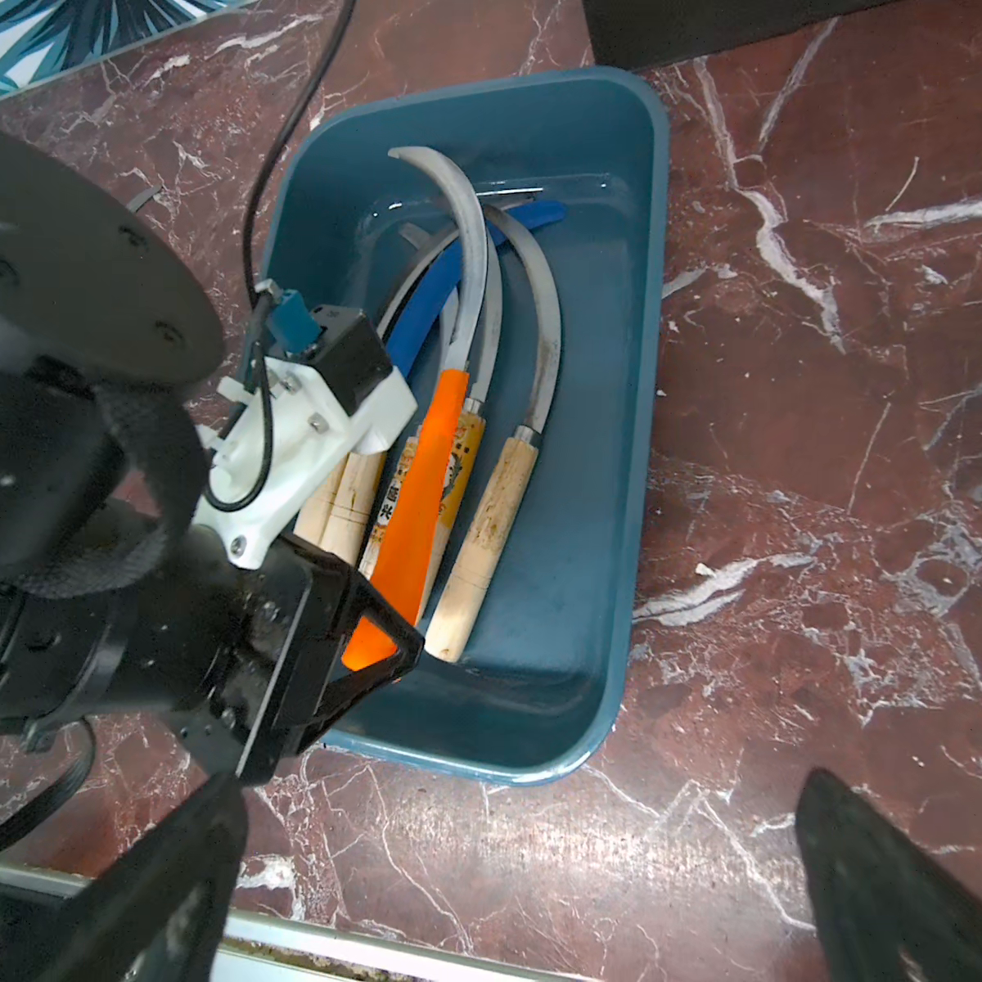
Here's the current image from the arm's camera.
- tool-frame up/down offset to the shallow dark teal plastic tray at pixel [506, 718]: down 15.8 cm
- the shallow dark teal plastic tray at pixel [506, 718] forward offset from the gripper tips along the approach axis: 15.8 cm
